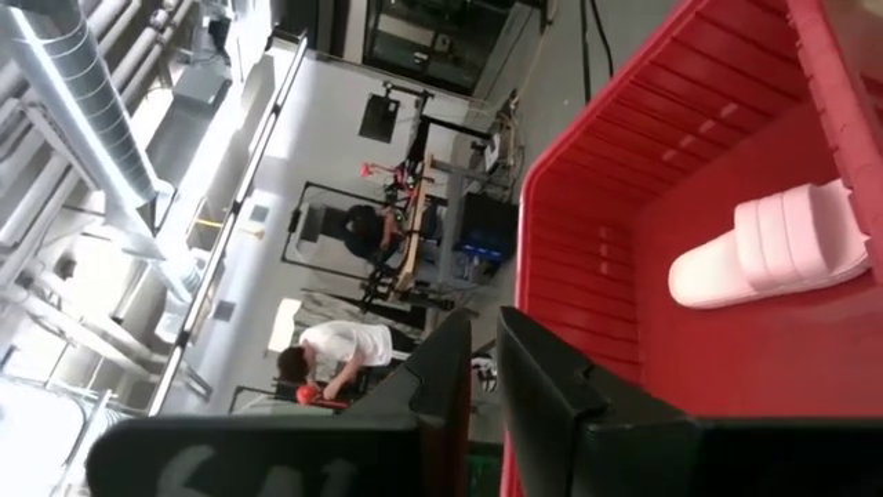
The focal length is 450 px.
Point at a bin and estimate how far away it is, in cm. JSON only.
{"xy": [737, 115], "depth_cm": 55.6}
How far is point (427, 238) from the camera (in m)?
3.702
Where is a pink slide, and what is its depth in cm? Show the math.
Position in the image: (789, 250)
Opposite edges: (752, 201), (775, 294)
Span in the image = √((775 - 752)² + (294 - 201)²) = 96 px
Actual span ≈ 10.2 cm
Distance from the camera = focal length · actual span / span in the image = 450 · 10.2 / 96 = 47.8 cm
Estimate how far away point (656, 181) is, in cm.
68.6
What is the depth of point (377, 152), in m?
4.912
